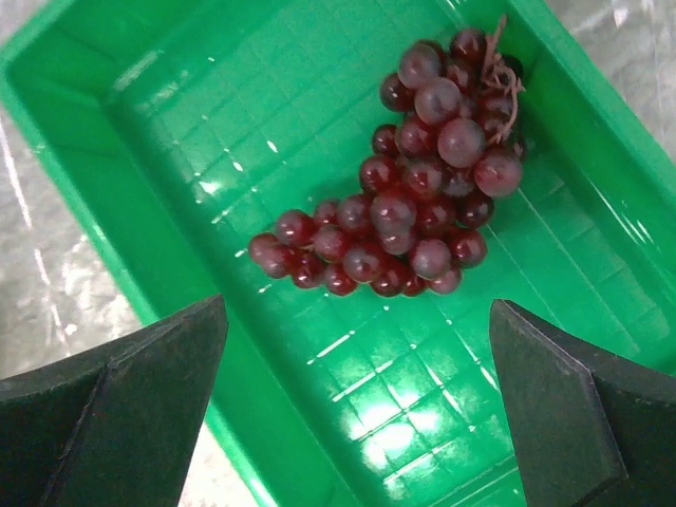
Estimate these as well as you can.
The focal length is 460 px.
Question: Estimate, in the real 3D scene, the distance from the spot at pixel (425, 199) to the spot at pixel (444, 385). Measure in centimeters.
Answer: 12.1 centimeters.

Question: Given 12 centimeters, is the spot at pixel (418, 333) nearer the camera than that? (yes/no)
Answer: No.

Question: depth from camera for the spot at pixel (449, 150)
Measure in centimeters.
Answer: 19.2 centimeters.

